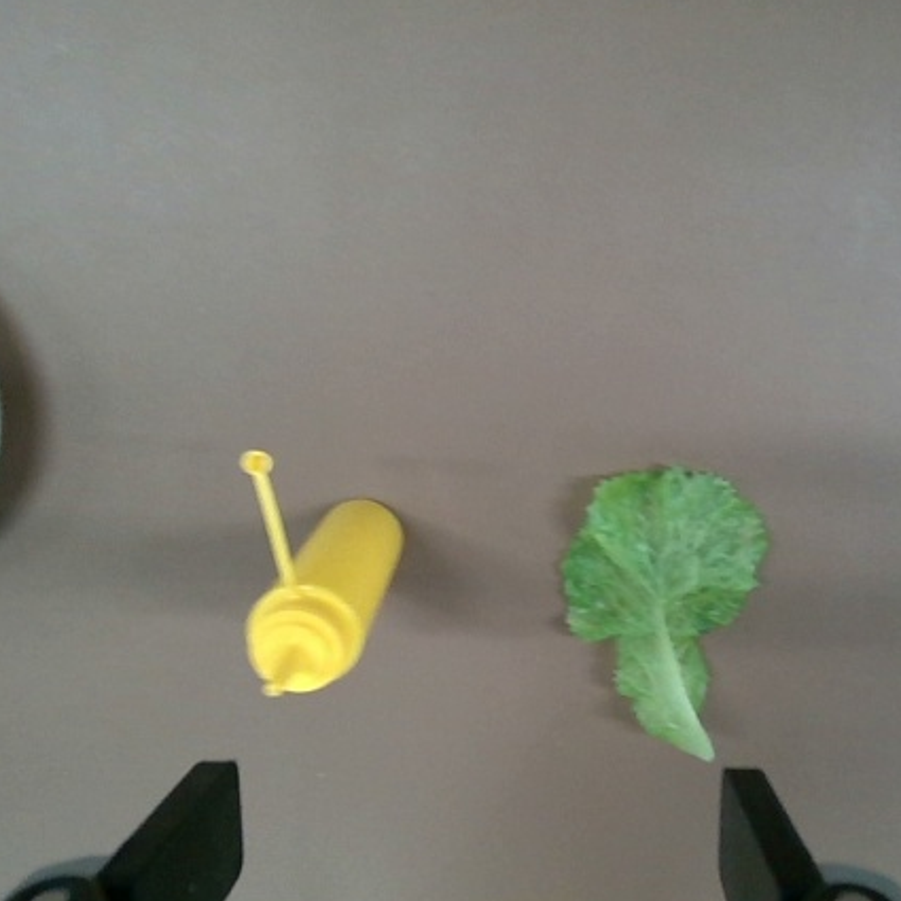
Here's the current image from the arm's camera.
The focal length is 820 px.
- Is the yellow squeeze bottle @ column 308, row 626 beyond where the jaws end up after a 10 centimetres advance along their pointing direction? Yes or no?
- yes
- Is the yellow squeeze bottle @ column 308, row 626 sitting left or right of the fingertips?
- left
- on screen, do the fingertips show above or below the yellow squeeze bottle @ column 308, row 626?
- below
